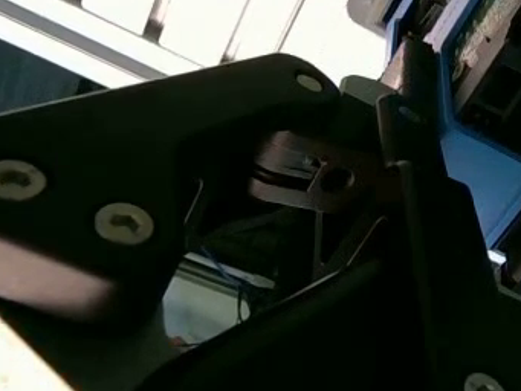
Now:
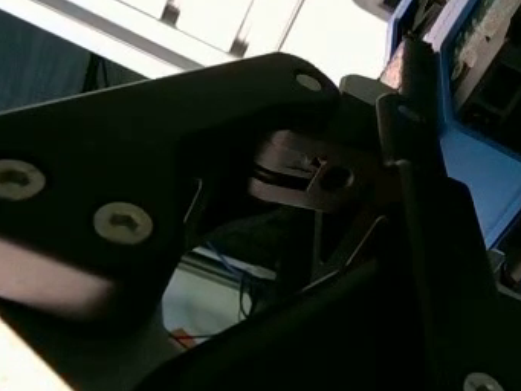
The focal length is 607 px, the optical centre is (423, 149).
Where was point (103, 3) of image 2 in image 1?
[79, 19]
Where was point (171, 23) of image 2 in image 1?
[154, 40]
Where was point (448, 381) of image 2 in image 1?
on the gripper
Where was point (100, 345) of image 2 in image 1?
on the gripper
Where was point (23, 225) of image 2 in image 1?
on the gripper
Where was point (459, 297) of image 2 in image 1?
on the gripper
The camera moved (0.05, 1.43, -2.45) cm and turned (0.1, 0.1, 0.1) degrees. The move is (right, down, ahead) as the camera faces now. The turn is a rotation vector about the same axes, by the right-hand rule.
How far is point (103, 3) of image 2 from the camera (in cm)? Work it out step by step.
Match in image 1: (79, 19)
Lens distortion: small
With the camera's turn undone = (79, 19) rotated by (-0.1, -0.1, -0.1) degrees = (78, 21)
Disparity in x = 78 - 103 = -25 px
Pixels from centre = 78 - 423 = -345 px
Depth = (focal length · move right - pixels from centre · move ahead) / disparity = (607 · 0.05 - (-345) · (-2.45)) / (-25) = (30.35 - 845.25) / (-25) = -814.9 / (-25) = 32.6 cm
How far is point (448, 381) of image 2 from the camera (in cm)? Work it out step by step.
Match in image 1: it moves with the camera, so can't triangulate
Estimated depth ≈ 6.5 cm
